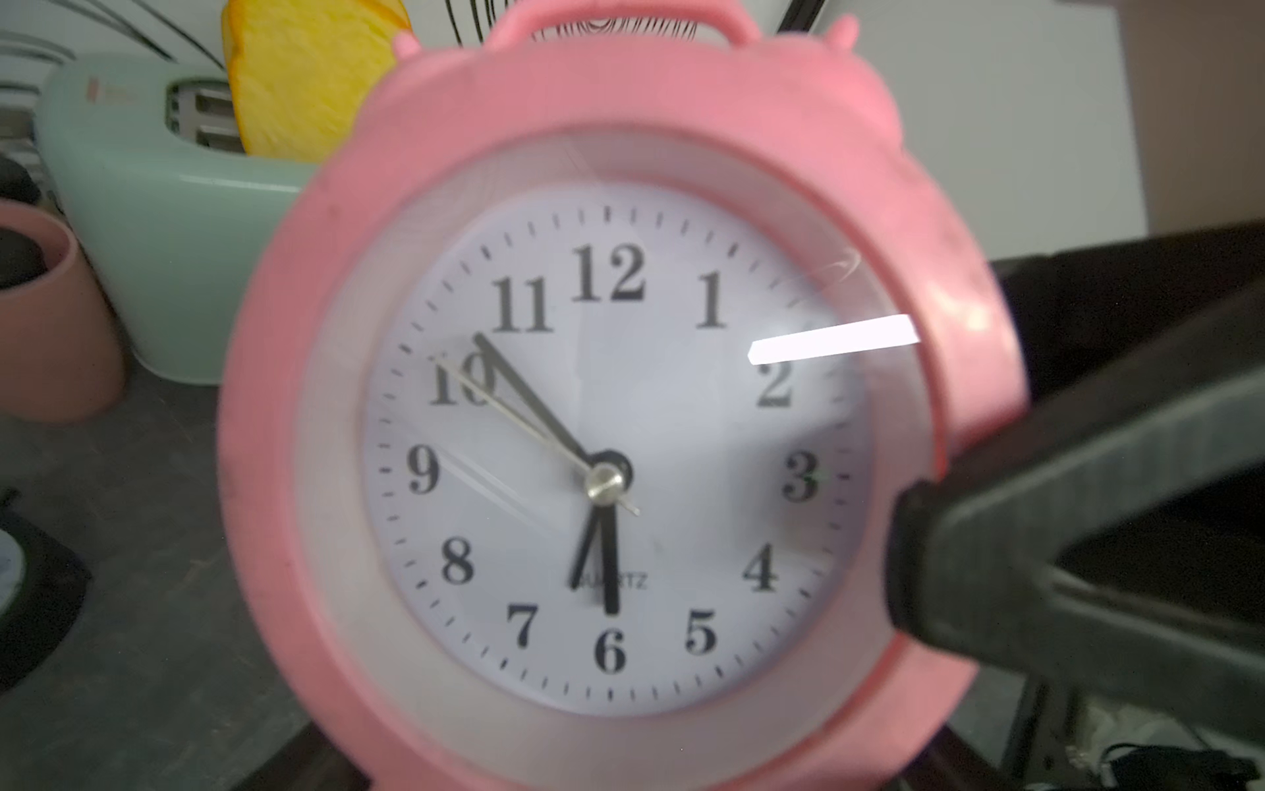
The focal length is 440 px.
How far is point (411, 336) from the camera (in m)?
0.069
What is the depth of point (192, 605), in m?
0.253
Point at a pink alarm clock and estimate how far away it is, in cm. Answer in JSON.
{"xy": [626, 327], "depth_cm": 6.8}
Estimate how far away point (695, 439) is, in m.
0.068
